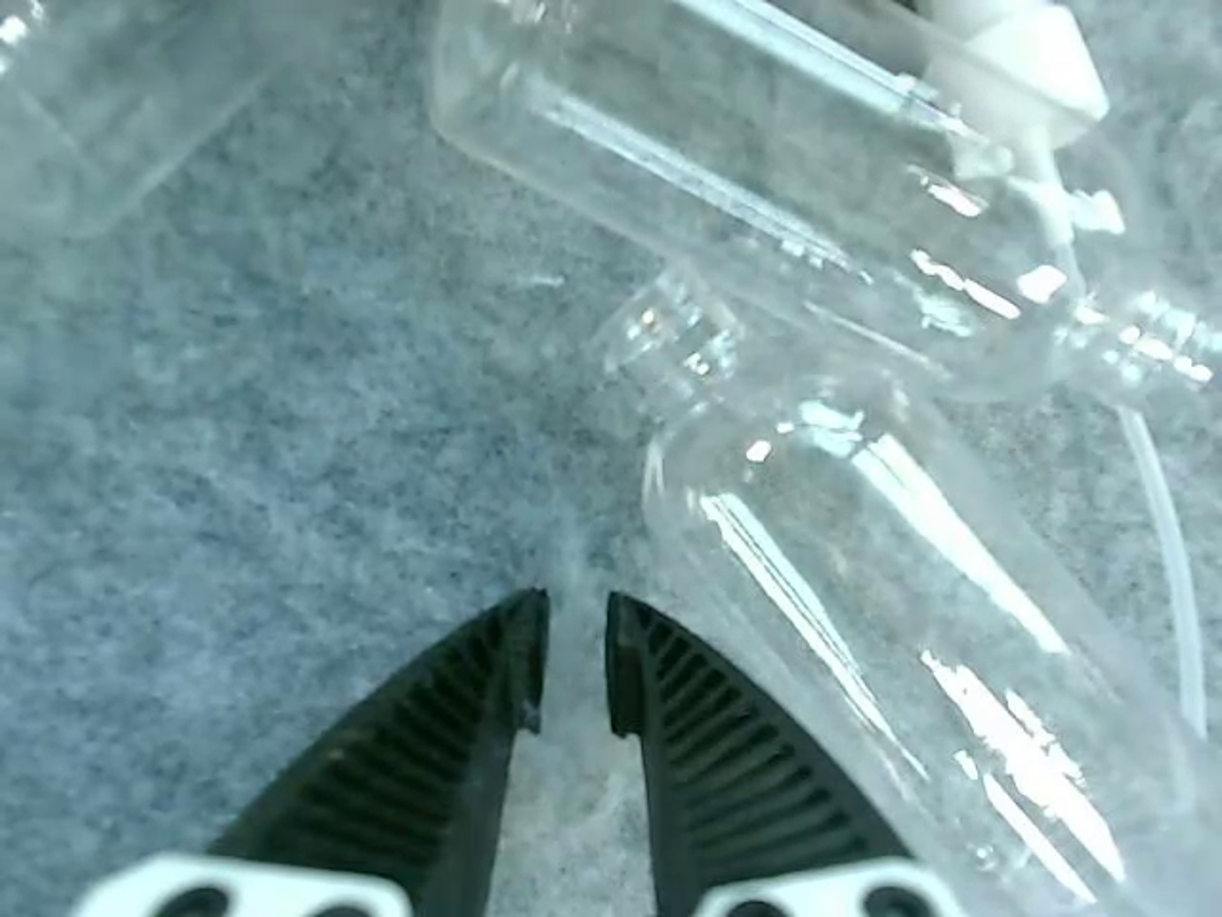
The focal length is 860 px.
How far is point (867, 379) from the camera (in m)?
0.142
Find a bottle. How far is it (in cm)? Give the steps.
Location: (833, 157)
Endpoints: (468, 152), (1139, 211)
Apparent span = √((1139 - 468)² + (211 - 152)²) = 674 px
Real span ≈ 11.6 cm
Depth = focal length · real span / apparent span = 860 · 11.6 / 674 = 14.8 cm
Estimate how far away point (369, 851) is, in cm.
8.0
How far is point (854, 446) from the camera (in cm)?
14.1
